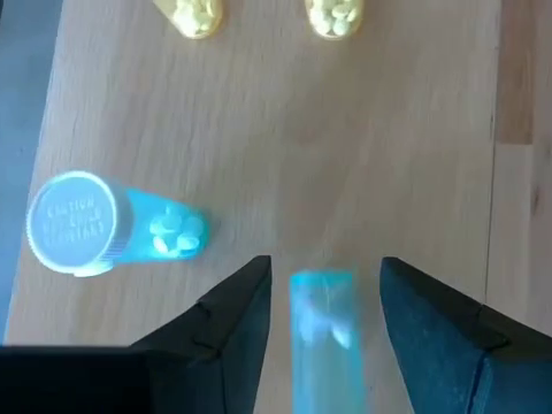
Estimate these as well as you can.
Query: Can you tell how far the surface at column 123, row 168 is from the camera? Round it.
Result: roughly 17 centimetres
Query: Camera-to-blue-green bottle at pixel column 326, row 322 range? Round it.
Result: roughly 13 centimetres
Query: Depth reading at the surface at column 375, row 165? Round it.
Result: roughly 14 centimetres
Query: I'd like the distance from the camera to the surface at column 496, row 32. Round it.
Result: roughly 13 centimetres
